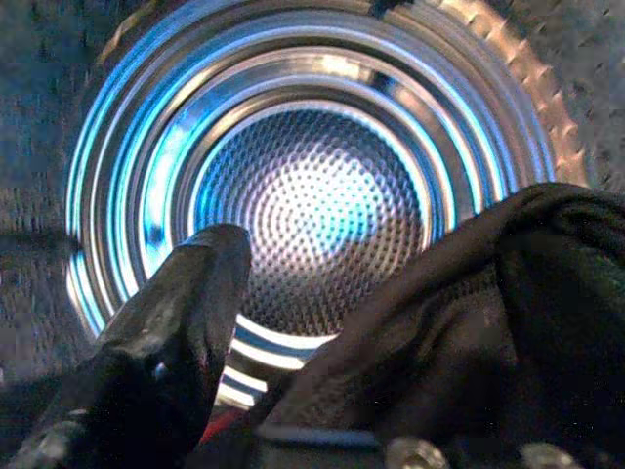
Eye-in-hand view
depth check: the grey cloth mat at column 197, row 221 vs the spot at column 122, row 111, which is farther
not in this picture
Let me know the depth of the spot at column 106, row 106. I need it in centimeters.
45.3
Give me the range from the camera to the blue-lit drum at column 312, row 209. I need it in centimeters.
50.0
Point to a black garment, then give the depth in centimeters.
column 469, row 323, 9.4 cm
